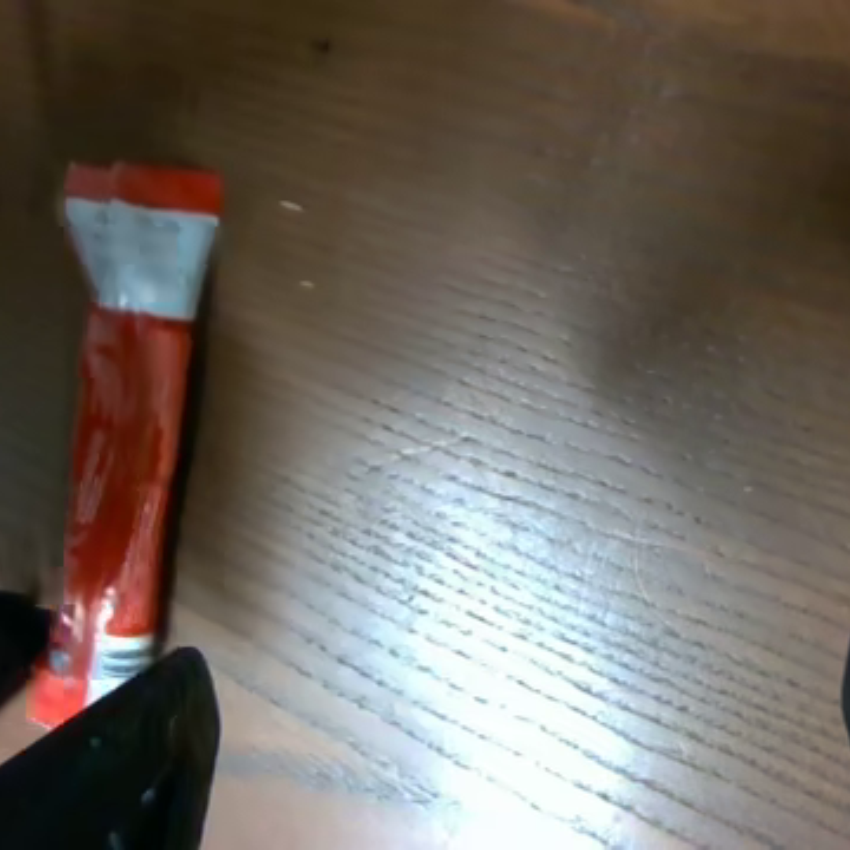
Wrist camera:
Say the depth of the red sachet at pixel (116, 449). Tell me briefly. Roughly 185 millimeters.
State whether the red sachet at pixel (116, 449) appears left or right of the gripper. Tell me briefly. Left, I think.
